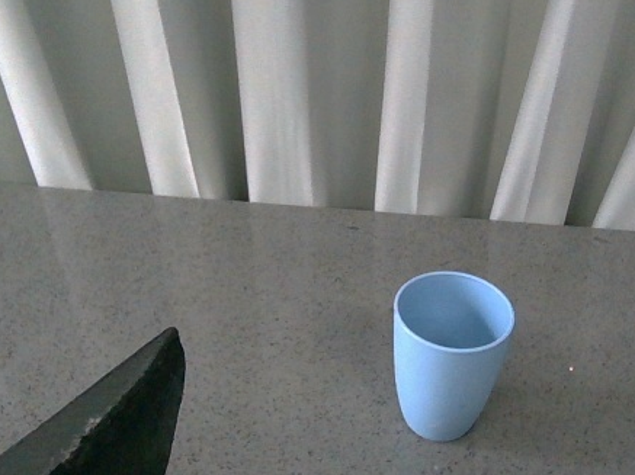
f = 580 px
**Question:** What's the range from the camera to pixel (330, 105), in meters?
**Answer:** Depth: 0.634 m.

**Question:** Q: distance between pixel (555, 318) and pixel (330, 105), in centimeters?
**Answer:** roughly 32.2 cm

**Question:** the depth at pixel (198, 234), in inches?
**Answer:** Looks like 25.8 in.

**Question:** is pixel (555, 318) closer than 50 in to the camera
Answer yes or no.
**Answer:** Yes.

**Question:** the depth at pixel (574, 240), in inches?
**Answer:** 24.3 in.

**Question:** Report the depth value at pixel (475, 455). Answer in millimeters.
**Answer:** Close to 396 mm.

